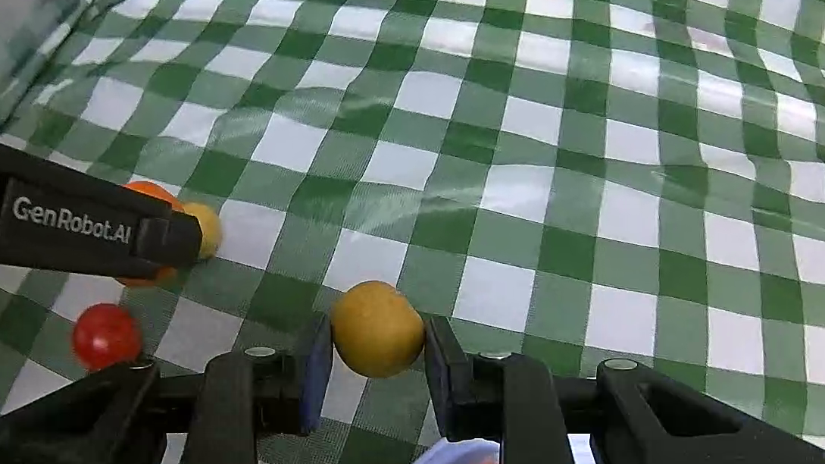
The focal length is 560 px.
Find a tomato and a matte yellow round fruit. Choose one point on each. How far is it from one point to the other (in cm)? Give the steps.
Tomato: at (104, 331), depth ≈ 20.5 cm
Matte yellow round fruit: at (377, 328), depth ≈ 12.4 cm
Gap in the image plane ≈ 11.4 cm
Depth gap = 20.5 − 12.4 = 8.1 cm
Total distance = √(gap in the image plane² + depth gap²) = √(11.4² + 8.1²) = 14.0 cm
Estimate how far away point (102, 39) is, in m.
0.358
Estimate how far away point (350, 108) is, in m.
0.305
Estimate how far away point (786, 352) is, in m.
0.207
